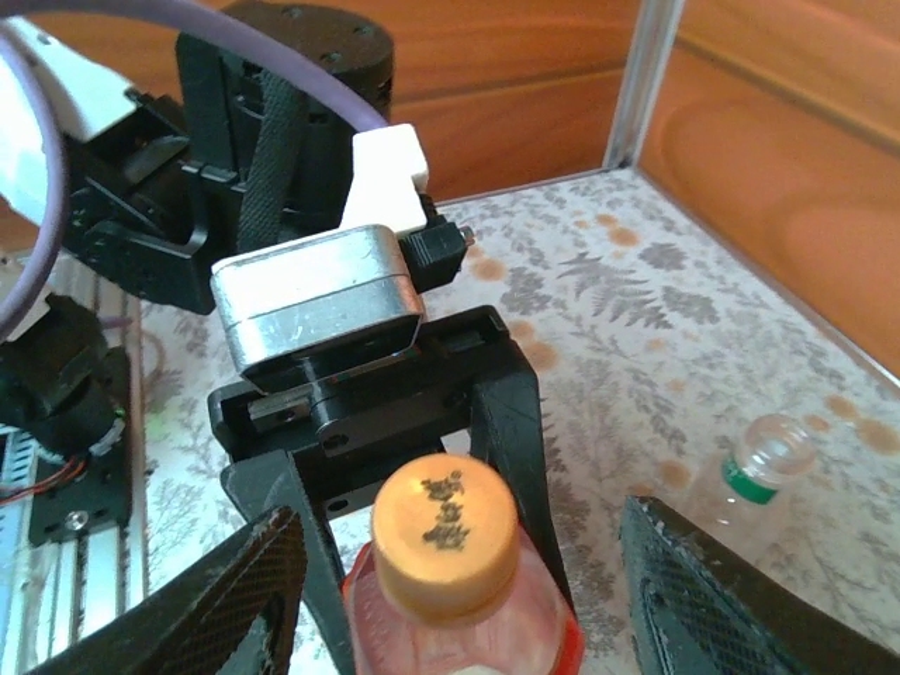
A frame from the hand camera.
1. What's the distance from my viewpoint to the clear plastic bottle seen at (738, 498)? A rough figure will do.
From the lens, the clear plastic bottle seen at (738, 498) is about 0.34 m away.
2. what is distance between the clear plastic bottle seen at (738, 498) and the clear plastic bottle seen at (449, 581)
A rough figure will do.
The clear plastic bottle seen at (738, 498) and the clear plastic bottle seen at (449, 581) are 0.31 m apart.
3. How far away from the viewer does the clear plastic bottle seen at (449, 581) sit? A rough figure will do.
The range from the camera to the clear plastic bottle seen at (449, 581) is 0.10 m.
